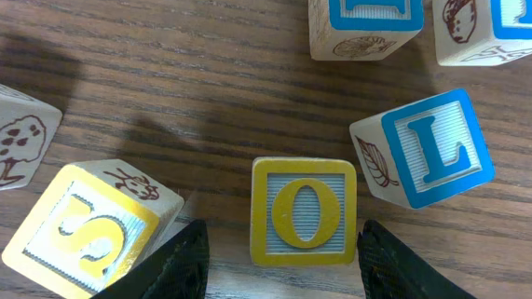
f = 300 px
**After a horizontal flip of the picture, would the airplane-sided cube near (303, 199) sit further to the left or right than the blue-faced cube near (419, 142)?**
Right.

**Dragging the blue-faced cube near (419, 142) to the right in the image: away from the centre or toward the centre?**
Away from the centre.

